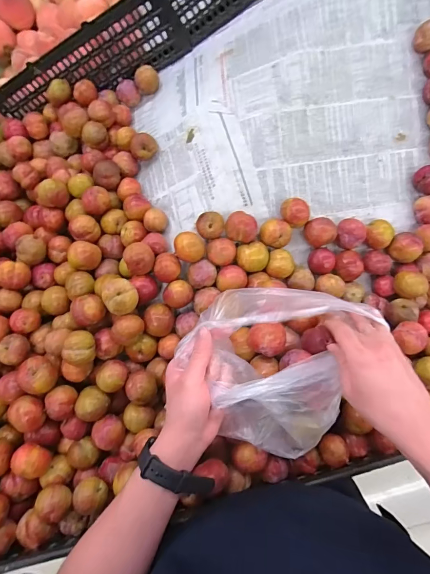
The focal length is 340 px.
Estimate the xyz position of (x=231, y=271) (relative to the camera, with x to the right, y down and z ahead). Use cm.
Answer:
(2.5, -2.3, 50.0)

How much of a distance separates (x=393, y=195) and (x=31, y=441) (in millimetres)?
659

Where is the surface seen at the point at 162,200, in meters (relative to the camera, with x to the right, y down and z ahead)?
(-0.089, -0.146, 0.569)

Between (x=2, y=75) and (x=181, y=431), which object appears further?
(x=2, y=75)

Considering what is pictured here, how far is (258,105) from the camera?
53.2 centimetres

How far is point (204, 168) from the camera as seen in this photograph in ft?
1.790

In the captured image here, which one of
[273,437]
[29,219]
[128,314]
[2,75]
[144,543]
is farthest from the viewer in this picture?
[2,75]

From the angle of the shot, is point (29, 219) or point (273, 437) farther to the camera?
point (29, 219)

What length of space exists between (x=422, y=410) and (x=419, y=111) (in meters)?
0.480

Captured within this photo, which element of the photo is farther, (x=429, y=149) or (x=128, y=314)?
(x=429, y=149)

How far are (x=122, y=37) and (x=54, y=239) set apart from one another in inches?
14.79

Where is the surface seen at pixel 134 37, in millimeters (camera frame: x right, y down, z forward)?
(-142, -440, 597)

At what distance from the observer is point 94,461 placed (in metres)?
0.478

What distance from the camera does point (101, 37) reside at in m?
0.588

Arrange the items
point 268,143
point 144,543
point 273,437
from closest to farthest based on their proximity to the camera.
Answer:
point 144,543 → point 273,437 → point 268,143

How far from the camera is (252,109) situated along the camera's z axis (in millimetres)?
534

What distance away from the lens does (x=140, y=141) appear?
1.870ft

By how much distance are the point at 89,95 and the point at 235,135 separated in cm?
30.3

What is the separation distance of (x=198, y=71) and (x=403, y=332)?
548 millimetres

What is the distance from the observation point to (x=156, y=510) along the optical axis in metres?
0.348

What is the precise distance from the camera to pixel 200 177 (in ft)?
1.787

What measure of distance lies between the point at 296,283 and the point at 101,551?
1.322 feet

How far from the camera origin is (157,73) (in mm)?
625
